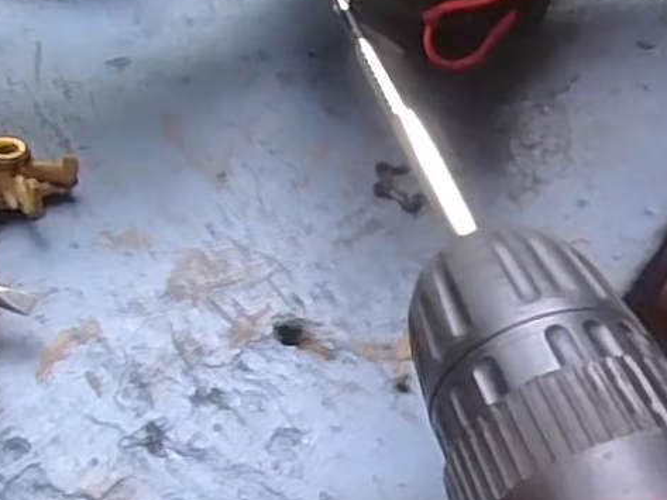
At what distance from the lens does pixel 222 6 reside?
35.4cm

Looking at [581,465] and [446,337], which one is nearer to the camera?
[581,465]

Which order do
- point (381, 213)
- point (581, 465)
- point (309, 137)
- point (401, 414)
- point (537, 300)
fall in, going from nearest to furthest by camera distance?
point (581, 465), point (537, 300), point (401, 414), point (381, 213), point (309, 137)

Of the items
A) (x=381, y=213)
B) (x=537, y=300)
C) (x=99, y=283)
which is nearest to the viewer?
(x=537, y=300)

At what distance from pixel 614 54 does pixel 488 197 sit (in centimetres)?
11.8

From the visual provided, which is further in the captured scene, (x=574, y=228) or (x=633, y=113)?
(x=633, y=113)

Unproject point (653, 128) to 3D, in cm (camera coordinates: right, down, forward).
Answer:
(11.2, -4.2, 31.4)

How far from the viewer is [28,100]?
287mm

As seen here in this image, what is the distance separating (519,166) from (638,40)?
0.377 feet

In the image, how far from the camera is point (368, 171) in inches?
10.96

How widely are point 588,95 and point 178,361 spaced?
0.197 meters

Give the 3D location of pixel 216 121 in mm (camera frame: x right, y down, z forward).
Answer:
(-40, -44, 293)

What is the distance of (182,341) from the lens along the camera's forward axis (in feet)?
0.699

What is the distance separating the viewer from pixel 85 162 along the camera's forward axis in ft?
0.867

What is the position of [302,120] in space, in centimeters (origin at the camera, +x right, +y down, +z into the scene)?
(-1.1, -4.5, 29.9)

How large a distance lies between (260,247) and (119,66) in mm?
110

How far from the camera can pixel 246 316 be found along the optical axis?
222mm

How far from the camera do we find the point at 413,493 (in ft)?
0.617

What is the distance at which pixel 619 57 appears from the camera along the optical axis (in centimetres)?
35.0

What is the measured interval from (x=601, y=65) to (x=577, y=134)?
0.053 meters

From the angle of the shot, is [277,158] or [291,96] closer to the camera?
[277,158]

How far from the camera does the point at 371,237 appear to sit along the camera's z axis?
253mm

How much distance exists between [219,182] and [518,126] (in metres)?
0.111
